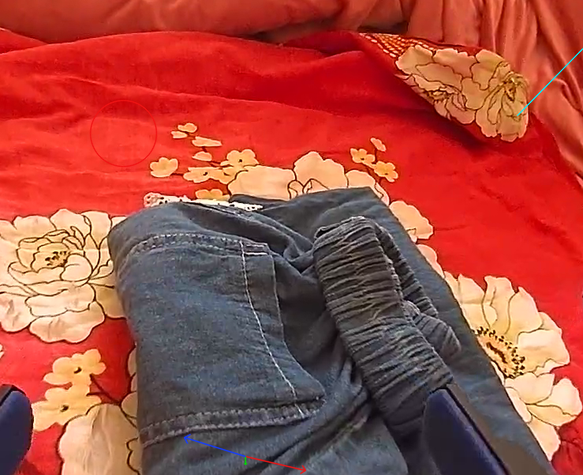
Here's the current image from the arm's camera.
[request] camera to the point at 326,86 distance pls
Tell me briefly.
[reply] Looks like 49.3 centimeters.
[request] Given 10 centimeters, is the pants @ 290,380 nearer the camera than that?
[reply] No
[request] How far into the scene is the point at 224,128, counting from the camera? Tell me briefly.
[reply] Looks like 42.1 centimeters.
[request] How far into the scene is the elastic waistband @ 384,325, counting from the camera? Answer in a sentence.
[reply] The depth is 20.6 centimeters.
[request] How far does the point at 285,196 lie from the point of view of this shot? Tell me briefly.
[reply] Approximately 36.1 centimeters.
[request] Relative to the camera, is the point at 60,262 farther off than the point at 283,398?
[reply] Yes
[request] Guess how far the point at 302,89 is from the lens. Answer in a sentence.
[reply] The depth is 48.6 centimeters.
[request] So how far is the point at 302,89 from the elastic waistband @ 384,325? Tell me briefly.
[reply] Around 33.8 centimeters.
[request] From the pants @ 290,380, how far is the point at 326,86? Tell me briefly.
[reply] About 37.7 centimeters apart.
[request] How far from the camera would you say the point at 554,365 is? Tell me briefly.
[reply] Somewhere near 28.8 centimeters.
